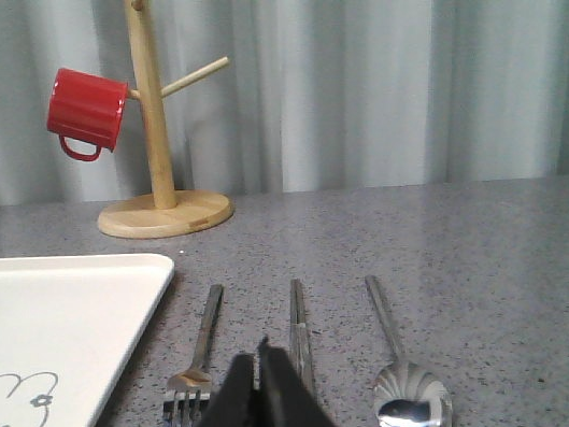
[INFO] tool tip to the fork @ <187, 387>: 15.7 cm
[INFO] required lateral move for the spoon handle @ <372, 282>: Right
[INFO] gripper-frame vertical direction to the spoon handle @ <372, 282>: Down
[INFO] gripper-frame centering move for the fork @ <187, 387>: Left 3.5 cm, down 8.8 cm
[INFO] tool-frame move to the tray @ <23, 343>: Left 15.4 cm, down 11.2 cm, forward 20.7 cm
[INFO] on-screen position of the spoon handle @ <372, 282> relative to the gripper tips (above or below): Above
